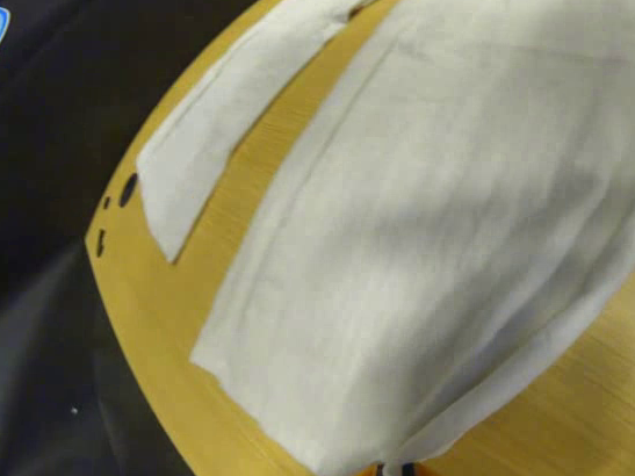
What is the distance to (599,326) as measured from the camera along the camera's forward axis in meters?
0.117

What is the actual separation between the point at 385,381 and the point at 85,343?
591 mm

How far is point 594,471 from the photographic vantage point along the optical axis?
92 millimetres

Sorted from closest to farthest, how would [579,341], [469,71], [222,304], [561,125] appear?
[579,341] < [561,125] < [469,71] < [222,304]

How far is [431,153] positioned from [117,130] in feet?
1.811

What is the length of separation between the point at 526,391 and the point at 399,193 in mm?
132

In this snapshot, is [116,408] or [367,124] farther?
[116,408]

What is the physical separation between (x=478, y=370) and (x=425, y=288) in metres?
0.051

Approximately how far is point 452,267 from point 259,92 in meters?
0.302

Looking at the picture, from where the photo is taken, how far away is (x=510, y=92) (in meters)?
0.181

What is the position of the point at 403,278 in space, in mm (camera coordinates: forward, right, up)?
(178, 42, -22)

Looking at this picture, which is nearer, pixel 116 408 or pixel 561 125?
pixel 561 125

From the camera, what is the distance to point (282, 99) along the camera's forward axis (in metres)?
0.325

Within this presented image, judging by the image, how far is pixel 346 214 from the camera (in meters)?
0.218

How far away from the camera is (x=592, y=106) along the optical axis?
0.481ft

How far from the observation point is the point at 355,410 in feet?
0.556

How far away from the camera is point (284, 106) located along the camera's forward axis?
31.8 cm

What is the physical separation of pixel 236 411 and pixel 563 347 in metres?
0.214

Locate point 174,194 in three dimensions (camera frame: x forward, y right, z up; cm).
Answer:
(39.1, -15.8, 6.0)

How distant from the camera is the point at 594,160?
0.452 feet

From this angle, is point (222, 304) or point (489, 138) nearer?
point (489, 138)

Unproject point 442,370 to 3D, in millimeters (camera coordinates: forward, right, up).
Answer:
(149, 55, -67)

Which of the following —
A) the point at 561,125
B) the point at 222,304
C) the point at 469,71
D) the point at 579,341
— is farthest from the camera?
the point at 222,304
